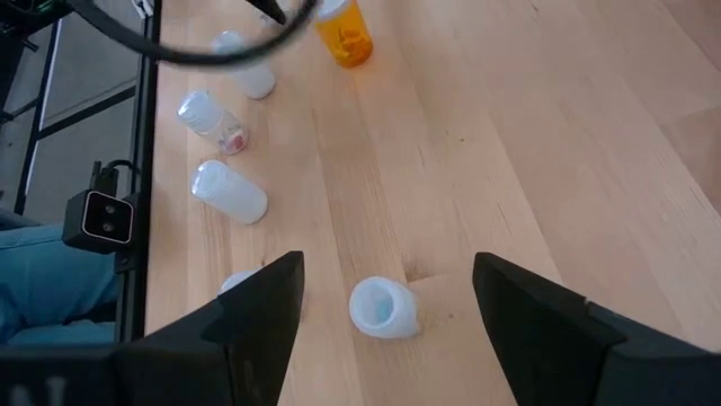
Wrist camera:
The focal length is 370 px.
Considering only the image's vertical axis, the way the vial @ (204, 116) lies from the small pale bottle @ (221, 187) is up.
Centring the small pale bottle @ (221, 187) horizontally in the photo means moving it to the right.
